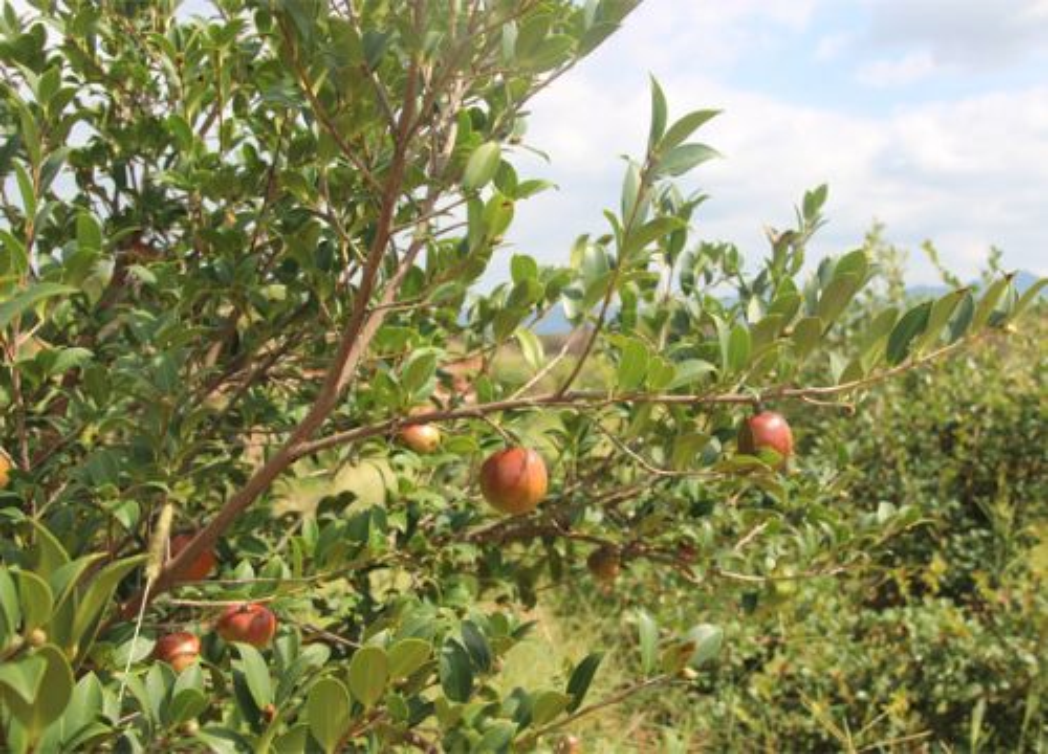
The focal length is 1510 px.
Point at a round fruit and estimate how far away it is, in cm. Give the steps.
Position in the image: (514, 480)
Edges: (481, 489), (543, 472)
Apparent size = √((543 - 481)² + (489 - 472)²) = 64 px
Real size ≈ 4.2 cm
Depth = focal length · real size / apparent size = 1510 · 4.2 / 64 = 99.1 cm
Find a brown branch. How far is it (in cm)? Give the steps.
Position in the image: (606, 398)
Edges: (298, 449), (958, 342)
Apparent size = √((958 - 298)² + (449 - 342)²) = 669 px
Real size ≈ 38.6 cm
Depth = focal length · real size / apparent size = 1510 · 38.6 / 669 = 87.1 cm
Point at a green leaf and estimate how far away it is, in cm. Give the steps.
Position in the image: (99, 597)
Edges: (68, 650), (135, 556)
Apparent size = √((135 - 68)² + (650 - 556)²) = 115 px
Real size ≈ 5.0 cm
Depth = focal length · real size / apparent size = 1510 · 5.0 / 115 = 65.7 cm
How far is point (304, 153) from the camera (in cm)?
105.6
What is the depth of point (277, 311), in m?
1.086
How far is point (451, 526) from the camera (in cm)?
115.4
